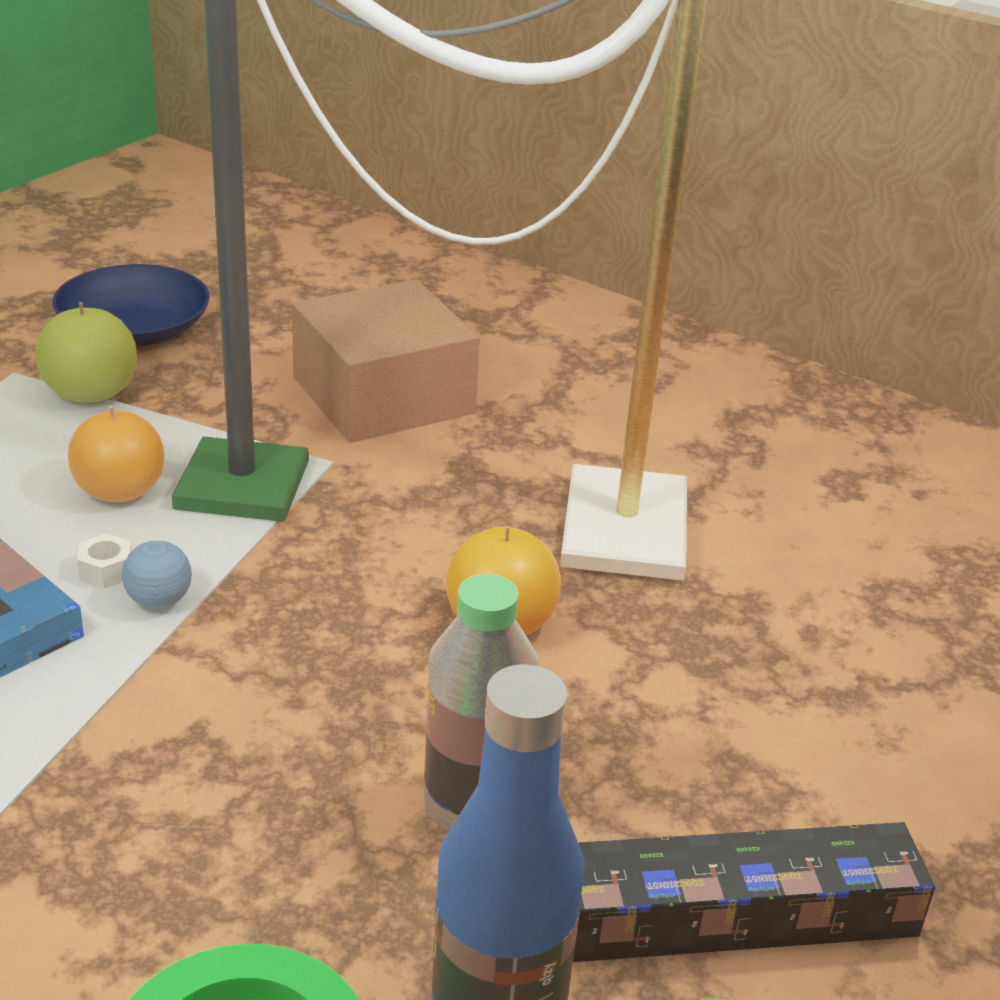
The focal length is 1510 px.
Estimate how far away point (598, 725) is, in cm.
89.1
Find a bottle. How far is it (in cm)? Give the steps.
Pixel: (511, 857)
Opposite edges: (450, 830), (575, 837)
Span in the image = sqrt((575 - 450)^2 + (837 - 830)^2) = 125 px
Real span ≈ 5.0 cm
Distance = focal length * real span / span in the image = 1510 * 5.0 / 125 = 60.4 cm
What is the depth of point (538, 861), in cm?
59.0
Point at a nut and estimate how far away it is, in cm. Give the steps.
Pixel: (102, 560)
Opposite edges: (78, 552), (122, 566)
Span in the image = sqrt((122 - 78)^2 + (566 - 552)^2) = 46 px
Real span ≈ 3.1 cm
Distance = focal length * real span / span in the image = 1510 * 3.1 / 46 = 101.8 cm
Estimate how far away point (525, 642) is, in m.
0.770
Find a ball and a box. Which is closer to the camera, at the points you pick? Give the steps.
Ball: pixel (156, 574), depth ≈ 92.6 cm
Box: pixel (750, 891), depth ≈ 74.2 cm
Compare the depths: 74.2 < 92.6
Answer: box
